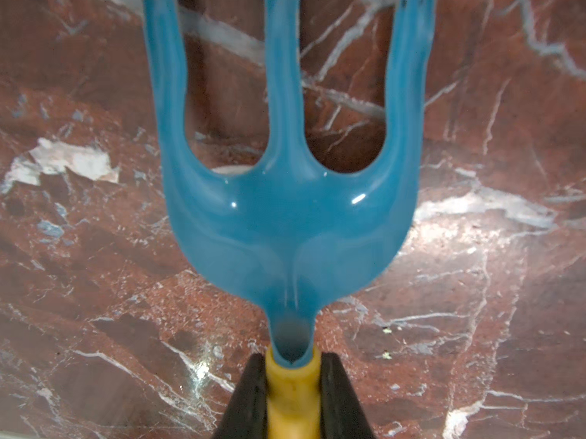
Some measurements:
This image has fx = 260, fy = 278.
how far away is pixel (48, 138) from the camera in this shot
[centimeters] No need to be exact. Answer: That's 9 centimetres.
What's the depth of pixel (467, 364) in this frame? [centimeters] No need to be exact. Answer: The depth is 11 centimetres.
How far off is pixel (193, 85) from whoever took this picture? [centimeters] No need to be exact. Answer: Approximately 8 centimetres.
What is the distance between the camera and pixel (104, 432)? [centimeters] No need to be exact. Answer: Pixel (104, 432) sits about 20 centimetres away.
